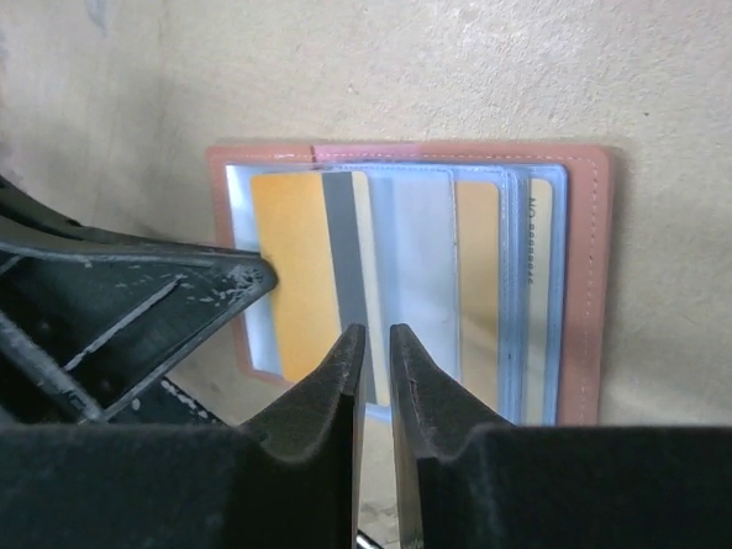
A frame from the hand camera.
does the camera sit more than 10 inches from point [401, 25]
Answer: No
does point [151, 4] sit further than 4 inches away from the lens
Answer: Yes
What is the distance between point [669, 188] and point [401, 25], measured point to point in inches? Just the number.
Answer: 3.5
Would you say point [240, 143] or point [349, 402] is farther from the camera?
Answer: point [240, 143]
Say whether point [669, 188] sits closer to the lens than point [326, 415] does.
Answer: No
